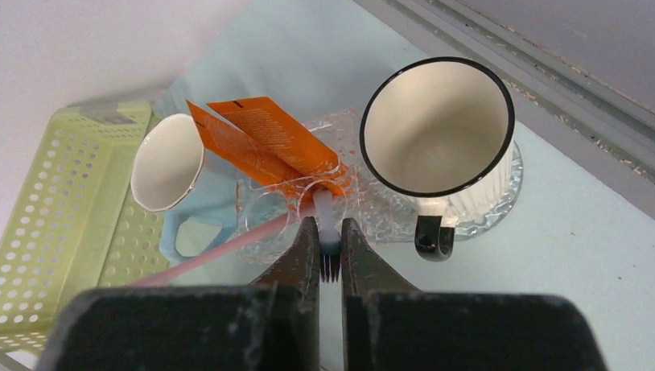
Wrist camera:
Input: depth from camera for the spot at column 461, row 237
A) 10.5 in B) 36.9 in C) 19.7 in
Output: A
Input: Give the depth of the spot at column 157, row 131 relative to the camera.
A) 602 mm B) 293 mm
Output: B
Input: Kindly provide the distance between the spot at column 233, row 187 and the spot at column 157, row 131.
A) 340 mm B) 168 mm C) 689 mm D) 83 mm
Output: D
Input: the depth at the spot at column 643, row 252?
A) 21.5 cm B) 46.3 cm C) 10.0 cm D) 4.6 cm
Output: A
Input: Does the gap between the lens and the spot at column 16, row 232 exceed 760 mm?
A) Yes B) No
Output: B
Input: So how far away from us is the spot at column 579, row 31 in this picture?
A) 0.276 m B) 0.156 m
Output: A
